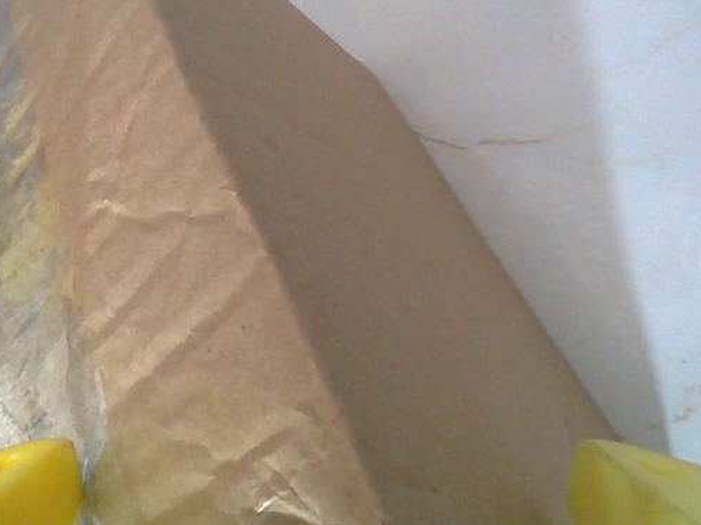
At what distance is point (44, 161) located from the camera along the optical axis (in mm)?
112

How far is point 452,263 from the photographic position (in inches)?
6.34

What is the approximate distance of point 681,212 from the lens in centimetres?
19.0

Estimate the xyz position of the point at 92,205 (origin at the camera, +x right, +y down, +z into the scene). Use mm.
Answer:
(-48, -11, 101)

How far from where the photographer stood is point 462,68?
0.795ft

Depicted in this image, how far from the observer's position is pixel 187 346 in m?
0.084

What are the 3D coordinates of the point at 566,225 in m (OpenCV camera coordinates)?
(0.079, -0.014, 0.210)

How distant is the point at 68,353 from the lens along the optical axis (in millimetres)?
99

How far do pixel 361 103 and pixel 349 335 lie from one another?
0.425ft

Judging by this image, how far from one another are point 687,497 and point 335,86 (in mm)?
144

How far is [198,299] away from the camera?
0.277 feet

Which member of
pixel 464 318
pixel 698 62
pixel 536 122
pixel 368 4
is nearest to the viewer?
pixel 464 318

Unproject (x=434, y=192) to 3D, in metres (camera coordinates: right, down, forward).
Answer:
(0.030, -0.025, 0.203)

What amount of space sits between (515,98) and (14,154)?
0.183 metres

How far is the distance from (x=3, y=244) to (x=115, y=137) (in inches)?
1.59

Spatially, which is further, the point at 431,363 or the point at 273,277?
the point at 431,363

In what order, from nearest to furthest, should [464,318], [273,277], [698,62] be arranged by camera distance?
1. [273,277]
2. [464,318]
3. [698,62]

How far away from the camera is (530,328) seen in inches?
7.55

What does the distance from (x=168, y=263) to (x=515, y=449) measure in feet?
0.246

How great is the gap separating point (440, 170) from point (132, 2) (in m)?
0.159

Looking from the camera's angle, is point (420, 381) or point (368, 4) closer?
point (420, 381)

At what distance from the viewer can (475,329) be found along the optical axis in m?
0.139

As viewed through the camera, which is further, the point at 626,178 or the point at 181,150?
the point at 626,178
